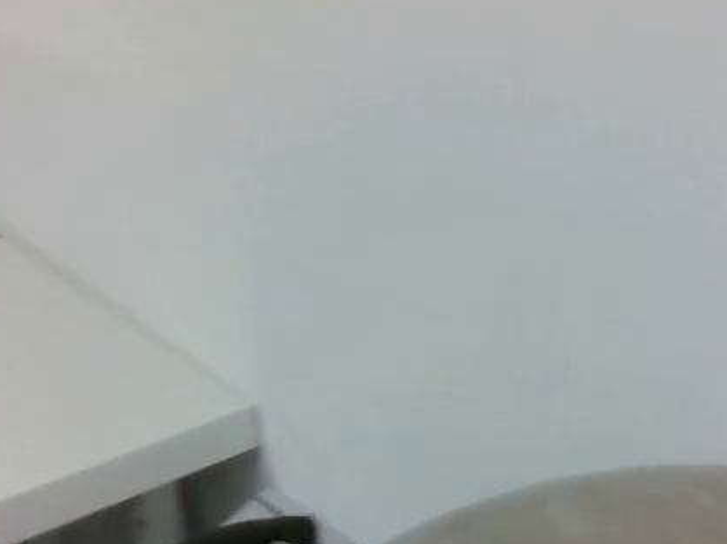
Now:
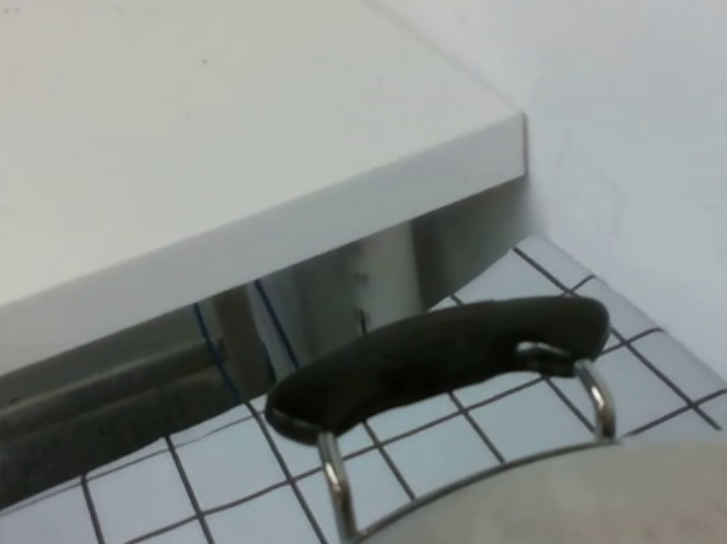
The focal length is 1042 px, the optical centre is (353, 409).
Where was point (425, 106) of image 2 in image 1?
[187, 397]
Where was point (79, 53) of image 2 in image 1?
out of view
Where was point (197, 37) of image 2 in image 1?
[4, 344]
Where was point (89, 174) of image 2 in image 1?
out of view
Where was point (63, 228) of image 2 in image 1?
out of view
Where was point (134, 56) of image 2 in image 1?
out of view
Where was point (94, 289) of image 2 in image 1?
out of view
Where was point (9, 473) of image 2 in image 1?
out of view
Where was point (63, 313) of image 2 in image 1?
out of view
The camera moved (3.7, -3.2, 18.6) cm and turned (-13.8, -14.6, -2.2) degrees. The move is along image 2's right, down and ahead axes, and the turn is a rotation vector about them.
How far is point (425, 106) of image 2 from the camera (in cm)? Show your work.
In image 1: (187, 397)
Lens distortion: small
Corrected for the turn = (187, 397) rotated by (13.8, 14.6, 2.2) degrees = (460, 139)
Shift in x = 460 - 425 = 35 px
Pixels from centre = 460 - 353 = 107 px
Depth = (focal length · move right - pixels from centre · move ahead) / shift = (1042 · 3.7 - 107 · 18.6) / 35 = (3855.4 - 1990.2) / 35 = 1865.2 / 35 = 53.3 cm
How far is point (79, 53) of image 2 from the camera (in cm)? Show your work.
In image 1: out of view, so can't triangulate
Estimated depth ≈ 60.5 cm
